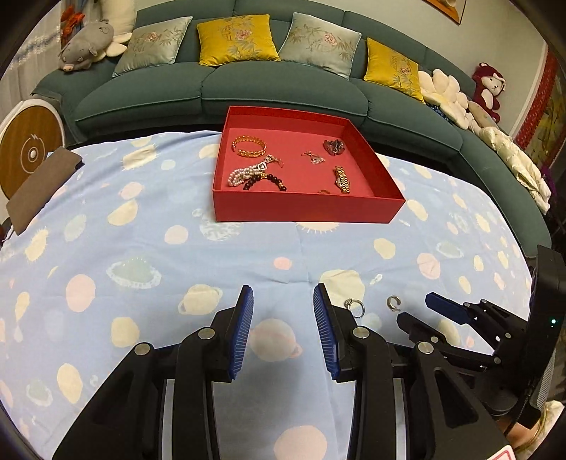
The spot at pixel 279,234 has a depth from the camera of twenty-five centimetres.
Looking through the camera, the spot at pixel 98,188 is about twenty-five centimetres away.
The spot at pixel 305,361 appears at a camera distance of seventeen centimetres.
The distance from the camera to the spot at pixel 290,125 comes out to thirty-nine centimetres.
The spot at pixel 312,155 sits thirty-six centimetres from the camera.
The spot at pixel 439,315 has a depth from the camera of twenty-two centimetres.
